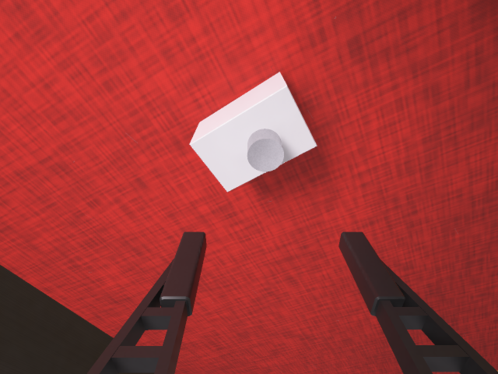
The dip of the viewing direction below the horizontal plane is 56 deg.
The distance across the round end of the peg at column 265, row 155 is 2.0 centimetres.
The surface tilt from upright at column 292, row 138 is 90 deg.
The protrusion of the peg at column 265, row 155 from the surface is 1.4 centimetres.
